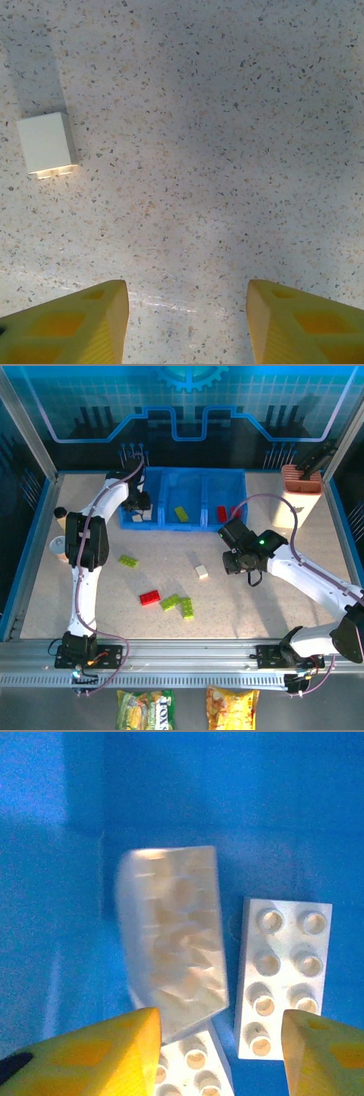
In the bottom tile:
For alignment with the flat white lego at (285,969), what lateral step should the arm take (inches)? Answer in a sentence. The side offset from the fingertips to the flat white lego at (285,969) works out to 1.0 inches to the right.
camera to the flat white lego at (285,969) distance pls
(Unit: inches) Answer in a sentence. From where the picture was taken, the flat white lego at (285,969) is about 4.4 inches away.
